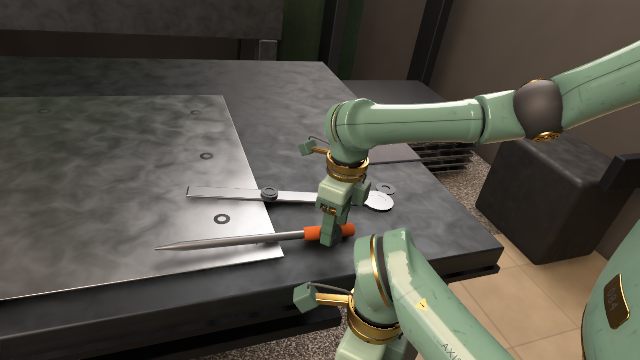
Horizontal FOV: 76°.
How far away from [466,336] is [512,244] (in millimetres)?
1991

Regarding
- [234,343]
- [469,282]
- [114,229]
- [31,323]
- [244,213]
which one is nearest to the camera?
[31,323]

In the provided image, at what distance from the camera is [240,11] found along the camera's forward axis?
6.664 ft

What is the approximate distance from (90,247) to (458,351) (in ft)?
1.959

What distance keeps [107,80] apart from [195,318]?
0.910 meters

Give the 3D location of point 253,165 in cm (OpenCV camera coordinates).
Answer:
(-15.5, -3.4, 96.6)

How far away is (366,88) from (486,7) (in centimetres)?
95.7

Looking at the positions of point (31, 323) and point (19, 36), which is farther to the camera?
point (19, 36)

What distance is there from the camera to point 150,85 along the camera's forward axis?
125.9cm

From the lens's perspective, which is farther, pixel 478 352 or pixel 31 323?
pixel 31 323

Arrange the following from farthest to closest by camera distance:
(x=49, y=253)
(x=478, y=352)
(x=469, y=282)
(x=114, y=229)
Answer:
(x=469, y=282), (x=114, y=229), (x=49, y=253), (x=478, y=352)

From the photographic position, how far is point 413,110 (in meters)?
0.626

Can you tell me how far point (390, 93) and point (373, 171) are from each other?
72.67 inches

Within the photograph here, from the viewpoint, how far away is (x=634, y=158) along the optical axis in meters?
1.632

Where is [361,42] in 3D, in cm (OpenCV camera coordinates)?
(33.4, -110.6, 333.0)

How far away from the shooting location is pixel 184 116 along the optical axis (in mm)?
1103

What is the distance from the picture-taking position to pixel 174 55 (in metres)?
2.906

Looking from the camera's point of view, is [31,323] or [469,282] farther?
[469,282]

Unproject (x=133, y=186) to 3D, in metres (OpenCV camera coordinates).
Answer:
(-0.373, 0.013, 0.828)

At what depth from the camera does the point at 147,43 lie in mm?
2804

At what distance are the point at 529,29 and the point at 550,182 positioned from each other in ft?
3.545

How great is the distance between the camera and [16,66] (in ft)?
4.084

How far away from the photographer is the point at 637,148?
1945 mm
